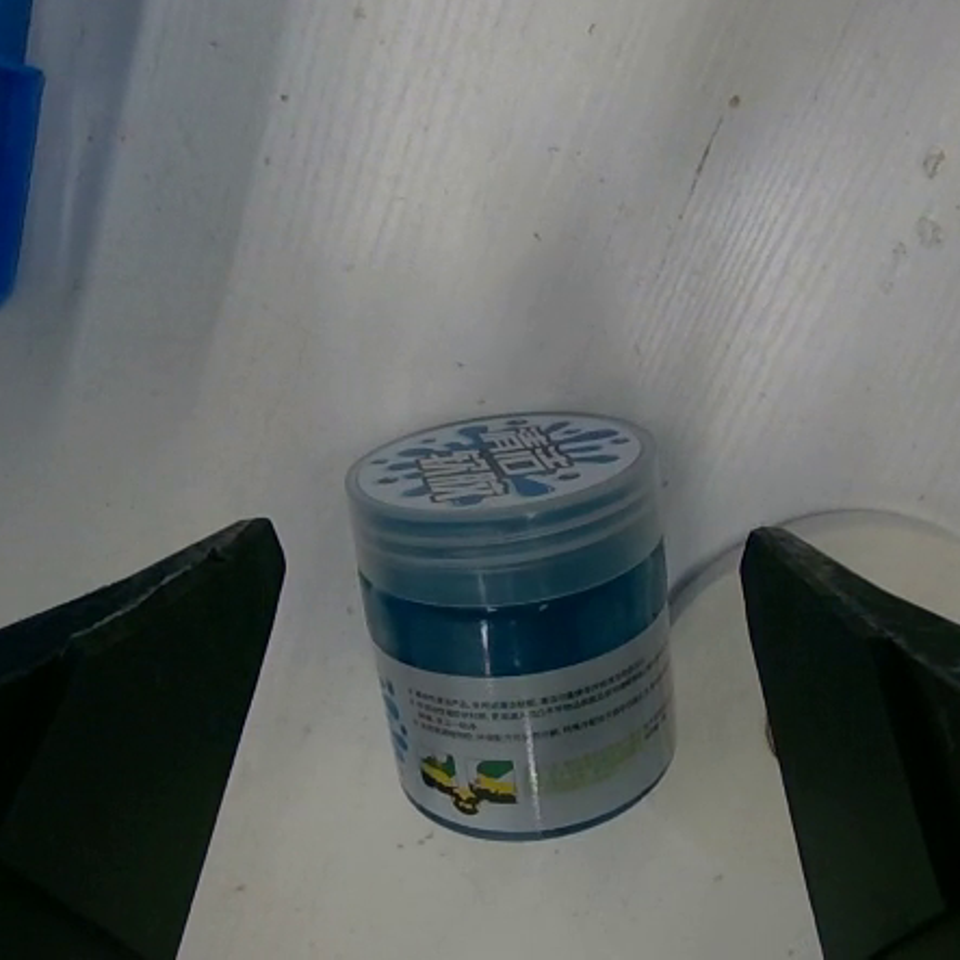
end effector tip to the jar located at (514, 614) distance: 1.3 centimetres
